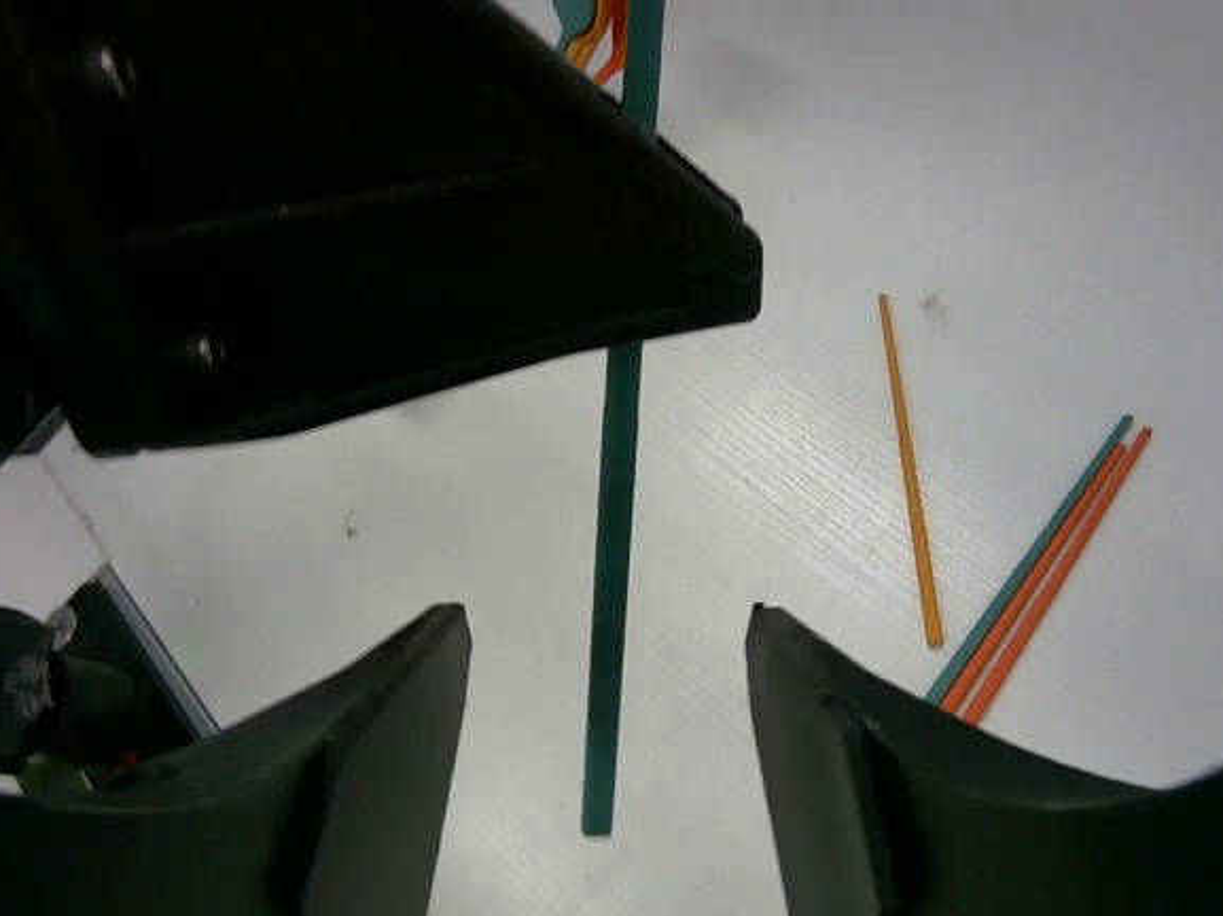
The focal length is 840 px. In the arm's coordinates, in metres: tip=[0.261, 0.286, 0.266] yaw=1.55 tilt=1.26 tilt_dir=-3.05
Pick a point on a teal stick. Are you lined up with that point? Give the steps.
Teal stick: at (1018, 577)
Spot straight below the gripper: (794, 758)
Offset right in the image ≈ 0.105 m
Offset up in the image ≈ 0.075 m
Image right, in the arm's axes = (cos(yaw), sin(yaw)) = (cos(1.55), sin(1.55)) = (0.021, 1.000)
Image up, in the arm's axes = (-sin(yaw), cos(yaw)) = (-1.000, 0.021)
Move = offset right · image right + offset up · image up = 0.105 · (0.021, 1.000) + 0.075 · (-1.000, 0.021) = (-0.073, 0.107) m
New position = tip + move = (0.261, 0.286) + (-0.073, 0.107) = (0.188, 0.393) m
Length of the move = √((-0.073)² + 0.107²) = 0.130 m
Lined up (within 0.02 m)? 0.130 ≥ 0.02, so no
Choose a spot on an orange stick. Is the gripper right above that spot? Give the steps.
Orange stick: at (1031, 620)
Spot straight below the gripper: (794, 758)
Offset right in the image ≈ 0.107 m
Offset up in the image ≈ 0.055 m
Image right, in the arm's axes = (cos(yaw), sin(yaw)) = (cos(1.55), sin(1.55)) = (0.021, 1.000)
Image up, in the arm's axes = (-sin(yaw), cos(yaw)) = (-1.000, 0.021)
Move = offset right · image right + offset up · image up = 0.107 · (0.021, 1.000) + 0.055 · (-1.000, 0.021) = (-0.053, 0.108) m
New position = tip + move = (0.261, 0.286) + (-0.053, 0.108) = (0.208, 0.394) m
Length of the move = √((-0.053)² + 0.108²) = 0.120 m
Lined up (within 0.02 m)? 0.120 ≥ 0.02, so no
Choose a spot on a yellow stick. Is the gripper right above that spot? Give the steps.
Yellow stick: at (887, 312)
Spot straight below the gripper: (794, 758)
Offset right in the image ≈ 0.066 m
Offset up in the image ≈ 0.223 m
Image right, in the arm's axes = (cos(yaw), sin(yaw)) = (cos(1.55), sin(1.55)) = (0.021, 1.000)
Image up, in the arm's axes = (-sin(yaw), cos(yaw)) = (-1.000, 0.021)
Move = offset right · image right + offset up · image up = 0.066 · (0.021, 1.000) + 0.223 · (-1.000, 0.021) = (-0.222, 0.071) m
New position = tip + move = (0.261, 0.286) + (-0.222, 0.071) = (0.039, 0.357) m
Length of the move = √((-0.222)² + 0.071²) = 0.233 m
Lined up (within 0.02 m)? 0.233 ≥ 0.02, so no
